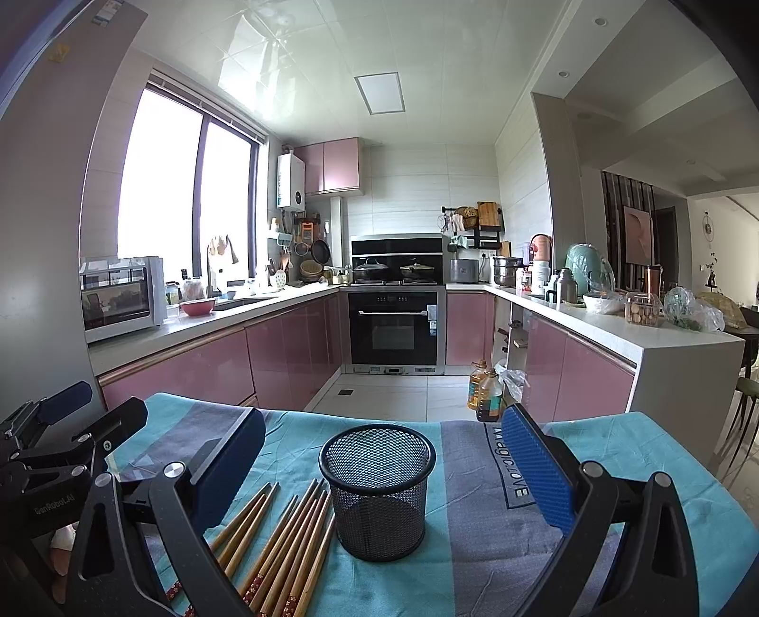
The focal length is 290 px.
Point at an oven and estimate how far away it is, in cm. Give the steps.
Pixel: (394, 328)
Edges: (349, 329), (445, 329)
Size in pixels = 445 - 349 = 96 px
Actual size ≈ 81.8 cm
Distance = focal length × actual size / size in pixels = 290 × 81.8 / 96 = 247.1 cm
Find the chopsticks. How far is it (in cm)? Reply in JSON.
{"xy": [290, 541], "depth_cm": 20.4}
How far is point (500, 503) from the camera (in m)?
0.241
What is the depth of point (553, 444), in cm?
7.7
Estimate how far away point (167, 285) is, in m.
1.235
